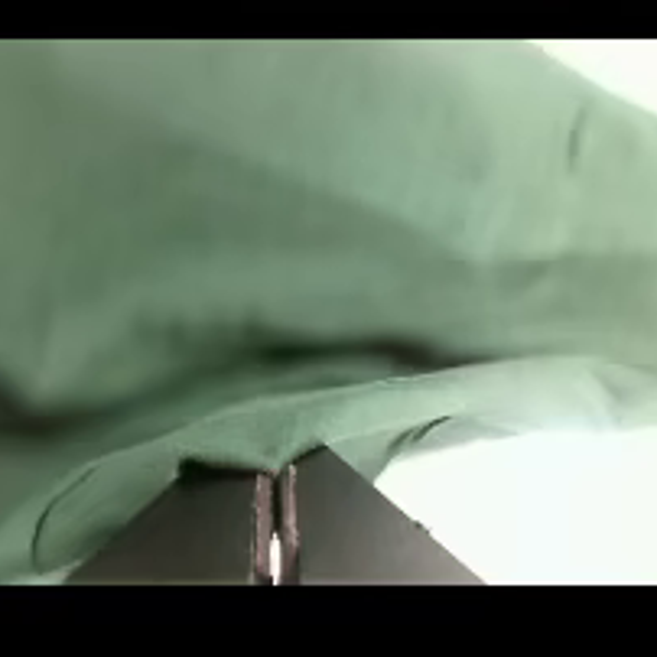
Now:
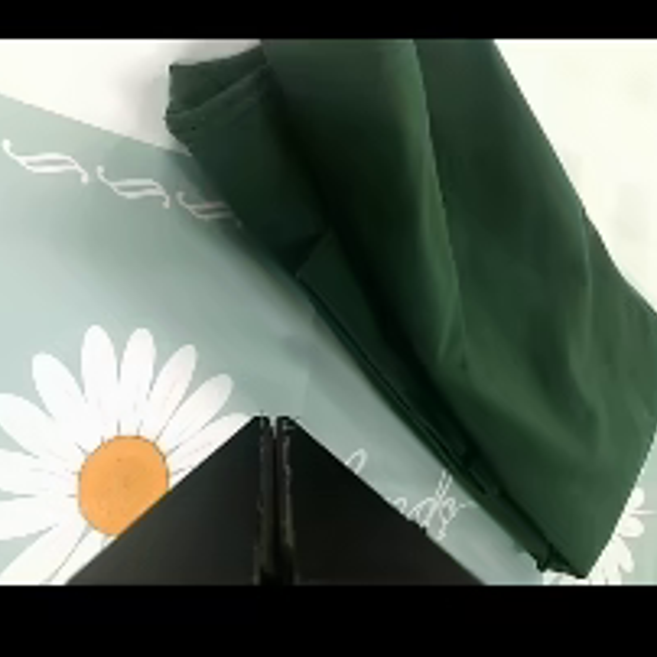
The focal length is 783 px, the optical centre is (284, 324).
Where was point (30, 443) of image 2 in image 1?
out of view
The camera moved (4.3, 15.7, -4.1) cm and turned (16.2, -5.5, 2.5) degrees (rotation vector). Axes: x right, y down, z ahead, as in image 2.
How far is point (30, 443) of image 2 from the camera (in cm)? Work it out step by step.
Match in image 1: out of view, so can't triangulate
Depth: about 27.3 cm
